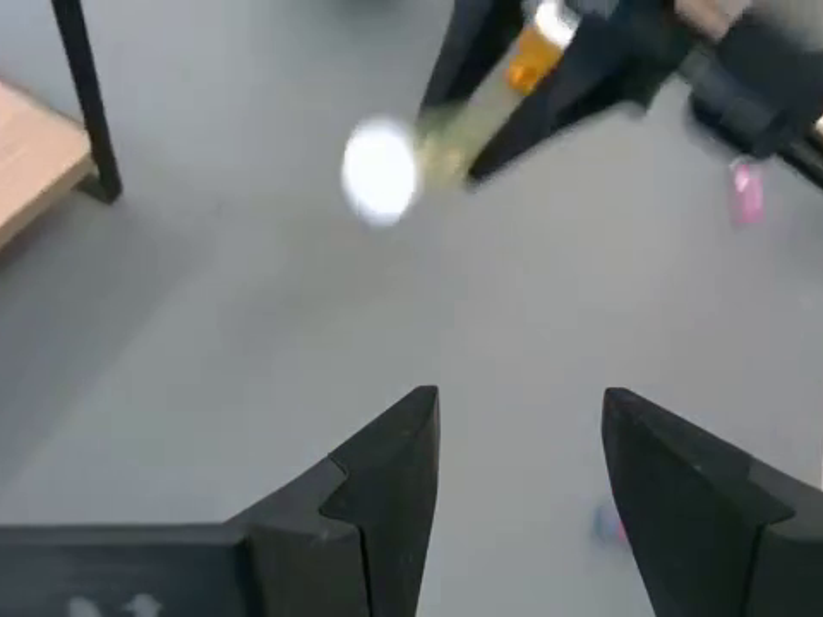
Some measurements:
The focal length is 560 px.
[request] I need to center on the white cap @ (383, 173). Shift left or right?
[reply] Left
[request] Going 110 mm along the direction the fingers point: short of the white cap @ (383, 173) still?
[reply] Nope
